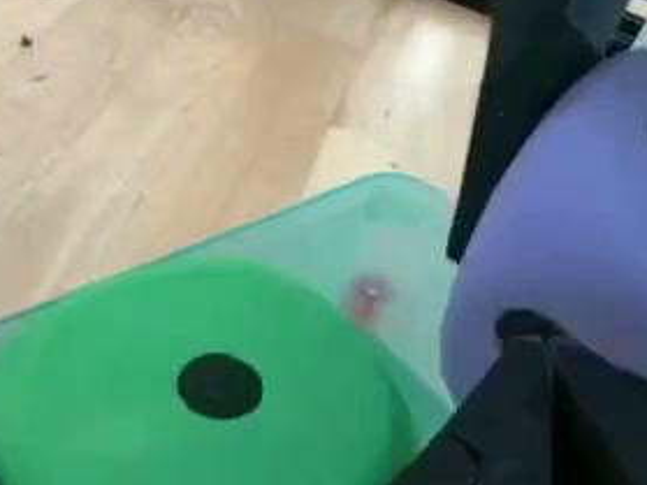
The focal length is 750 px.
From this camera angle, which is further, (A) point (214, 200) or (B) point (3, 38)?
(B) point (3, 38)

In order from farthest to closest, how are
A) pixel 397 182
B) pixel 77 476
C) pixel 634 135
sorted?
pixel 397 182 > pixel 77 476 > pixel 634 135

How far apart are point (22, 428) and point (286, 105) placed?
26.4cm

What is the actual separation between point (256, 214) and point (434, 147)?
120mm

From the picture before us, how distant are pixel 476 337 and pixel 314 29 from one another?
0.36 meters

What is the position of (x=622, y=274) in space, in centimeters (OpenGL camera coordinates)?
(4.8, -0.5, -11.3)

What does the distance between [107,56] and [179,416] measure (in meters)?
0.27

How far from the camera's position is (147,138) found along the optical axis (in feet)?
1.15

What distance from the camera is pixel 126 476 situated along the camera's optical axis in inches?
5.99

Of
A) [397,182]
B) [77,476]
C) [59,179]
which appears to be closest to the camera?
[77,476]

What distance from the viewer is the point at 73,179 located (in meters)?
0.32

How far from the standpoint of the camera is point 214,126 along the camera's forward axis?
36.9 cm

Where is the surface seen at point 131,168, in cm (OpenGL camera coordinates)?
(-7.8, 3.1, -33.4)

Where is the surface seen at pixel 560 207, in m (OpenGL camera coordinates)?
(0.040, 0.006, -0.121)

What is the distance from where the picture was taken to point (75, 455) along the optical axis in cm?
15.5

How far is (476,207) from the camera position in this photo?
148 millimetres

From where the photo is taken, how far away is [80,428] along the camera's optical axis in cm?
15.9

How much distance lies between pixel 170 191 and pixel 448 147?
0.509 ft

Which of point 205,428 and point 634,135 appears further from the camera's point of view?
point 205,428

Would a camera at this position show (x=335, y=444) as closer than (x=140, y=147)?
Yes

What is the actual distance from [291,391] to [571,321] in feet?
0.24

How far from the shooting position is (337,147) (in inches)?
15.01

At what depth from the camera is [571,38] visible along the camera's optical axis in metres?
0.13
